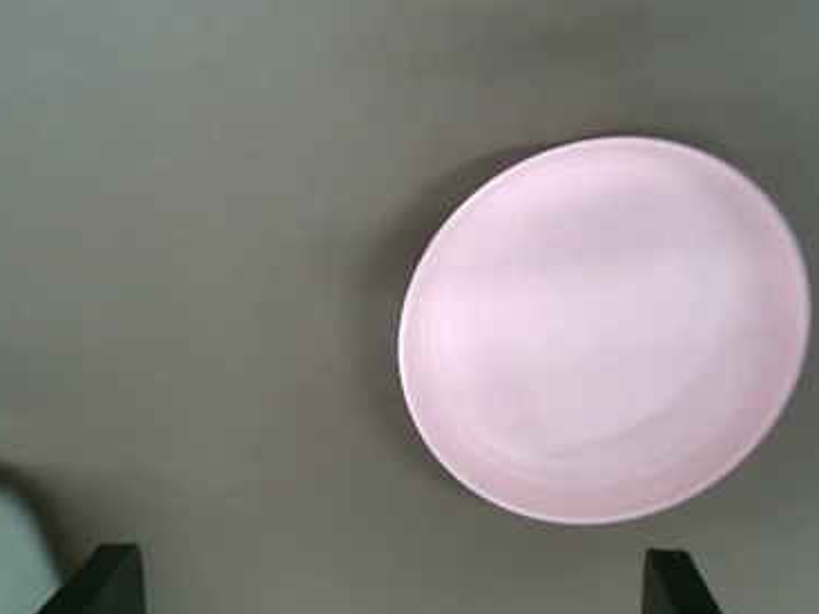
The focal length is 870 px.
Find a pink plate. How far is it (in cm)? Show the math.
Pixel: (605, 320)
Edge pixels: (457, 477), (750, 184)
Size in the image = √((750 - 457)² + (477 - 184)²) = 414 px
Real size ≈ 20.0 cm
Distance = focal length × real size / size in the image = 870 × 20.0 / 414 = 42.0 cm
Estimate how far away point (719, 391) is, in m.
0.448
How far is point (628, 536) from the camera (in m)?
0.482
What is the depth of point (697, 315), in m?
0.440
